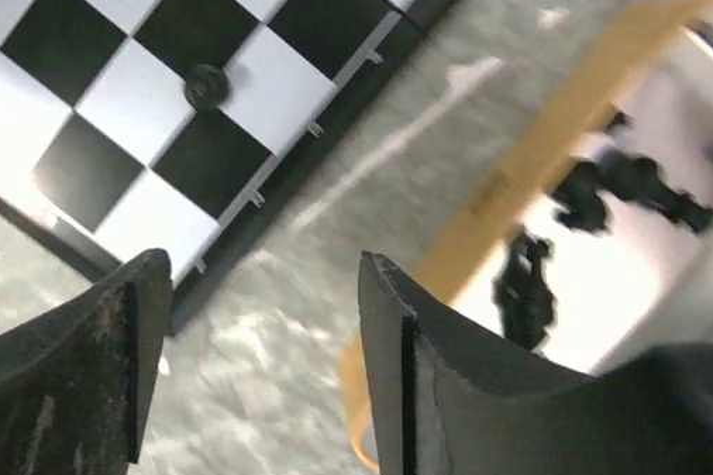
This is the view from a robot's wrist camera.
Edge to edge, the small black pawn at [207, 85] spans 1.5 centimeters.
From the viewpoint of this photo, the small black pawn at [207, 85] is 20.6 centimeters away.
